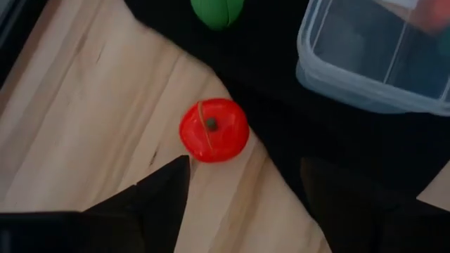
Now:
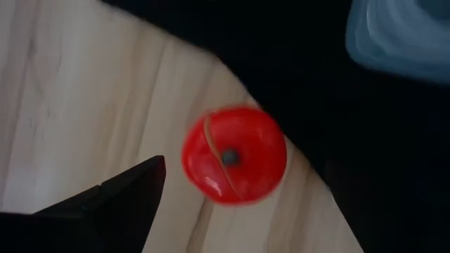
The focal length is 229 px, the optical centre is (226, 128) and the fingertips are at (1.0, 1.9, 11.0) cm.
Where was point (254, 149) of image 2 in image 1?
[228, 124]
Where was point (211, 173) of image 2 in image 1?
[198, 137]
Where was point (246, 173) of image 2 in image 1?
[220, 138]
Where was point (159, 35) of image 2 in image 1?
[176, 51]
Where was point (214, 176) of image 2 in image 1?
[199, 139]
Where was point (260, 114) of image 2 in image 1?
[235, 105]
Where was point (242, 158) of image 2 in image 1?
[219, 128]
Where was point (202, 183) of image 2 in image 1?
[190, 144]
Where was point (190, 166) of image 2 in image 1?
[185, 132]
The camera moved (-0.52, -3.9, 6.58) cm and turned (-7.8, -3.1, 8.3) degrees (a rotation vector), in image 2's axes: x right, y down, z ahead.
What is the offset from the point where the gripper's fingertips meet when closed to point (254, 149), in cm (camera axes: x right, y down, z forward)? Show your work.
Match in image 1: (228, 124)
Lens distortion: small
Without the rotation = (228, 124) rotated by (7.8, 3.1, -8.3) degrees = (238, 91)
Disparity in y = 91 - 149 = -58 px
Pixels from centre = 91 - 128 = -37 px
Depth = (focal length × move down - pixels from centre × move ahead) / disparity = (229 × (-3.9) - (-37) × 6.58) / (-58) = (-893.1 - (-243.46)) / (-58) = -649.64 / (-58) = 11.2 cm
Right of the camera = (x - centre x) × depth / focal length = (254 - 226) × 11.2 / 229 = 1.4 cm
Down from the camera = (y - centre y) × depth / focal length = (149 - 128) × 11.2 / 229 = 1.0 cm
From the fingertips = (right, down, depth) - fingertips = (1.4, 1.0, 11.2) - (1.0, 1.9, 11.0) = (0.4, -0.9, 0.2) cm
If I closed now, would that point be between the fingertips? maybe
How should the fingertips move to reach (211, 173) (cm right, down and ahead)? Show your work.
Match in image 1: (198, 137)
Lens distortion: small
Without the rotation = (198, 137) rotated by (7.8, 3.1, -8.3) degrees = (210, 109)
Disparity in y = 109 - 173 = -64 px
Pixels from centre = 109 - 128 = -19 px
Depth = (focal length × move down - pixels from centre × move ahead) / disparity = (229 × (-3.9) - (-19) × 6.58) / (-64) = (-893.1 - (-125.02)) / (-64) = -768.08 / (-64) = 12.0 cm
Right of the camera = (x - centre x) × depth / focal length = (211 - 226) × 12.0 / 229 = -0.8 cm
Down from the camera = (y - centre y) × depth / focal length = (173 - 128) × 12.0 / 229 = 2.4 cm
From the fingertips = (right, down, depth) - fingertips = (-0.8, 2.4, 12.0) - (1.0, 1.9, 11.0) = (-1.8, 0.5, 1.0) cm
If I closed now, would that point be between the fingertips? maybe
